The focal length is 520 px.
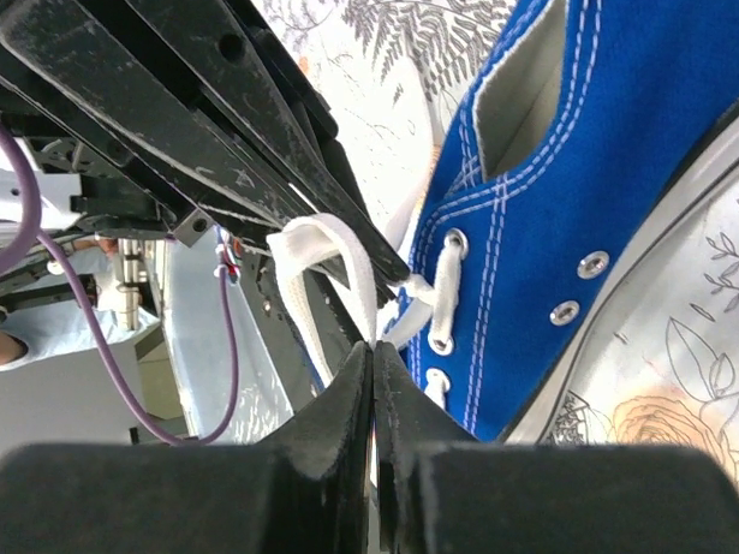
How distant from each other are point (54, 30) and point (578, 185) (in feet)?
0.45

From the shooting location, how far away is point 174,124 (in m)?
0.14

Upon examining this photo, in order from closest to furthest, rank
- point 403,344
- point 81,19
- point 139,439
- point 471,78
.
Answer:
point 81,19 → point 403,344 → point 471,78 → point 139,439

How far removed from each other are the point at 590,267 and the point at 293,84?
120 mm

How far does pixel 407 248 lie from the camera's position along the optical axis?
0.26m

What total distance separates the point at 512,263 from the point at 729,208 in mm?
62

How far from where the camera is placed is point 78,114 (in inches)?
6.17

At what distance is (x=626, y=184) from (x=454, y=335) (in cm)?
6.8

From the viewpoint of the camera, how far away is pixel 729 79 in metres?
0.10

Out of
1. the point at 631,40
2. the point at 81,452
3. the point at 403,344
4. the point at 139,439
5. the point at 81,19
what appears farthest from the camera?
the point at 139,439

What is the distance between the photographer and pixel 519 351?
5.94 inches

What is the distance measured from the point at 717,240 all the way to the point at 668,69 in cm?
6.5

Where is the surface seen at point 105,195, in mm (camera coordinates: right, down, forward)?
(-211, -65, 417)

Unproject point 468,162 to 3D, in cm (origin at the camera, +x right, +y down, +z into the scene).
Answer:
(2.8, -3.2, 14.8)

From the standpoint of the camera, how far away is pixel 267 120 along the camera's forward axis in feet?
0.48

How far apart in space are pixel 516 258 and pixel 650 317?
0.06 metres

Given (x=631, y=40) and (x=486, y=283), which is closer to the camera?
(x=631, y=40)

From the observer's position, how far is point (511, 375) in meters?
0.16

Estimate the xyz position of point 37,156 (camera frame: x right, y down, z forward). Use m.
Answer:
(-0.176, -0.064, 0.278)

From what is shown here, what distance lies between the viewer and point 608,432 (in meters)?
0.18

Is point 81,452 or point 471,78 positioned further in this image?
point 471,78

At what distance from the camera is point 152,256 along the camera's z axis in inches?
42.36
